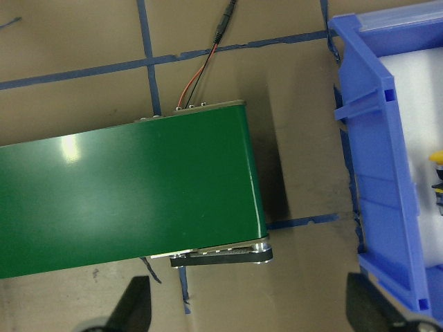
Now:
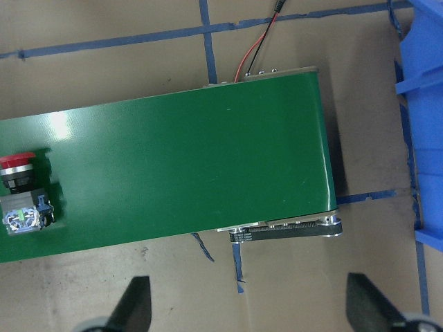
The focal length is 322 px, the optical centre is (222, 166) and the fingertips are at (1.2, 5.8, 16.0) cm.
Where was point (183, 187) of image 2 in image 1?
[122, 217]
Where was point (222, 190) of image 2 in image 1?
[158, 219]
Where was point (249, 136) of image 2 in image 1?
[181, 168]
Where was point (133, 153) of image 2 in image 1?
[76, 184]
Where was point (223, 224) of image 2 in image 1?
[160, 251]
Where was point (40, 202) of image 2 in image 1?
out of view
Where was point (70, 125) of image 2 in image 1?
[17, 159]
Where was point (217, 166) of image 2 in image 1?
[152, 196]
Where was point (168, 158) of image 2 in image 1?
[107, 189]
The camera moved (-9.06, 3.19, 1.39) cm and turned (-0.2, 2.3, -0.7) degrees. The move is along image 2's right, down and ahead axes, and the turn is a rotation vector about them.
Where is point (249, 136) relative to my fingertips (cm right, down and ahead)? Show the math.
In image 1: (181, 168)
Lens distortion: small
With the camera's turn undone = (181, 168) rotated by (0.2, -2.3, 0.7) degrees = (168, 166)
Disparity in x = 168 - 249 = -81 px
Pixels from centre = 168 - 222 = -54 px
Depth = (focal length × move right - pixels from centre × move ahead) / disparity = (322 × (-9.06) - (-54) × 1.39) / (-81) = (-2917.32 - (-75.06)) / (-81) = -2842.26 / (-81) = 35.1 cm
Right of the camera = (x - centre x) × depth / focal length = (249 - 222) × 35.1 / 322 = 2.9 cm
Down from the camera = (y - centre y) × depth / focal length = (136 - 166) × 35.1 / 322 = -3.3 cm
Offset = (right, down, depth) - fingertips = (2.9, -3.3, 35.1) - (1.2, 5.8, 16.0) = (1.7, -9.1, 19.1) cm
Would closing now pinch that exact spot? no
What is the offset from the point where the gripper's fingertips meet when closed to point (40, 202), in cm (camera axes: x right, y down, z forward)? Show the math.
In image 1: out of view, so can't triangulate
Estimated depth ≈ 32.8 cm
Right of the camera = (x - centre x) × depth / focal length = (40 - 222) × 32.8 / 322 = -18.5 cm
Down from the camera = (y - centre y) × depth / focal length = (202 - 166) × 32.8 / 322 = 3.7 cm
Offset = (right, down, depth) - fingertips = (-18.5, 3.7, 32.8) - (1.2, 5.8, 16.0) = (-19.7, -2.1, 16.8) cm
Would closing now pinch that exact spot? no
